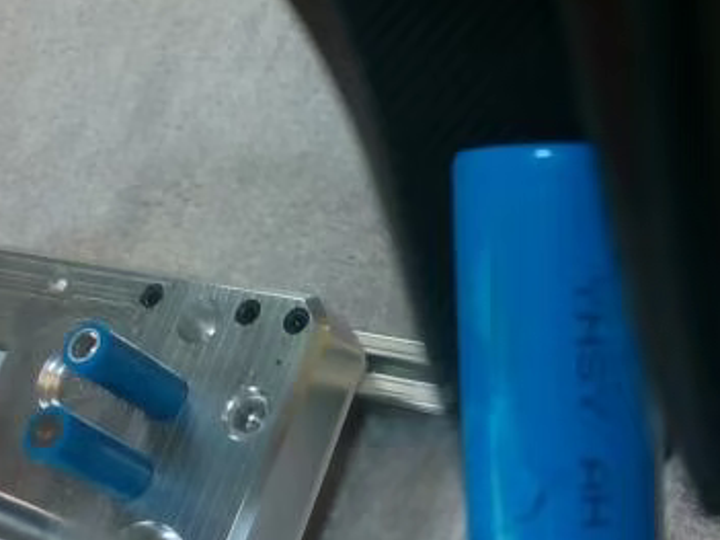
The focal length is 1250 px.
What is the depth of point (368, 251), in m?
0.507
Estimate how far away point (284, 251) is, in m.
0.523
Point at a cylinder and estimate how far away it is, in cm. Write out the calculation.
Position in the image: (561, 467)
Opposite edges: (465, 466), (654, 457)
Span in pixels = √((654 − 465)² + (466 − 457)²) = 189 px
Real span ≈ 1.3 cm
Distance from the camera = focal length × real span ÷ span in pixels = 1250 × 1.3 ÷ 189 = 8.6 cm
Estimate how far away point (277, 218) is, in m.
0.533
